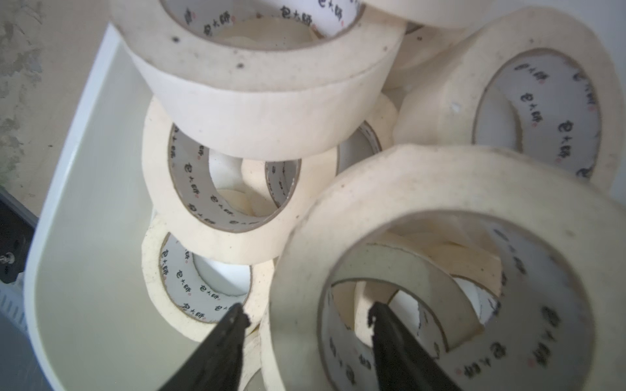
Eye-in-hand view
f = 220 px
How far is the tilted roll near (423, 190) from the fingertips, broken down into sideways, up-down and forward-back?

1.4 in to the right, 2.3 in up and 0.0 in back

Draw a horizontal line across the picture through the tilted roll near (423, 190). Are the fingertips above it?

no

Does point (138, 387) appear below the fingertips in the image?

yes

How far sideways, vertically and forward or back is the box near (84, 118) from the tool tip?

4.9 in to the left, 2.7 in up and 2.4 in forward

